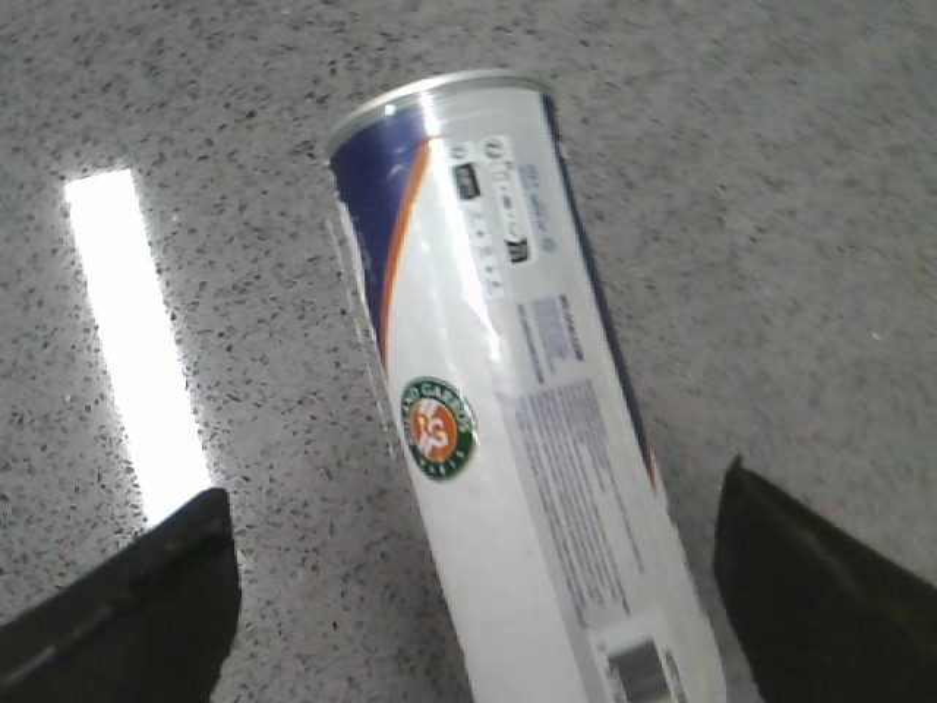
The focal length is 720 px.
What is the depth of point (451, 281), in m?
0.192
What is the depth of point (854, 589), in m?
0.079
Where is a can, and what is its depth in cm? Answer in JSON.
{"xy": [558, 552], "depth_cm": 18.7}
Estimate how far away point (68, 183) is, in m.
0.244
